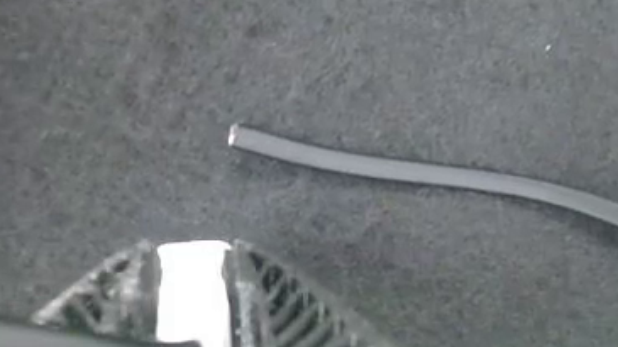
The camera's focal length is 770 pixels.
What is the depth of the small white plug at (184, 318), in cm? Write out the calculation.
Physical span ~ 1.1 cm
Opposite edges: (156, 321), (230, 314)
Apparent span = sqrt((230 - 156)**2 + (321 - 314)**2) = 74 px
Depth = focal length * physical span / apparent span = 770 * 1.1 / 74 = 11.4 cm
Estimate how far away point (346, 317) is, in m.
0.107
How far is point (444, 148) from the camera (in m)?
0.171
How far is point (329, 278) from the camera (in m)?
0.167
